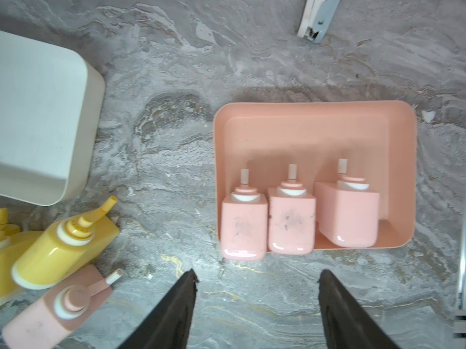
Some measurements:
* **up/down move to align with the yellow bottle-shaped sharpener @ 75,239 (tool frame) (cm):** 7.5 down
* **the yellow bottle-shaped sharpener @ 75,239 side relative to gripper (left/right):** left
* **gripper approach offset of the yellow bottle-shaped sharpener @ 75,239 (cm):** 10.1
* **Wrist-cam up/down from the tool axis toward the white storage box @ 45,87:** up
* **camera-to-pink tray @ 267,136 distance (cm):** 29.8
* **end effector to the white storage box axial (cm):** 23.4
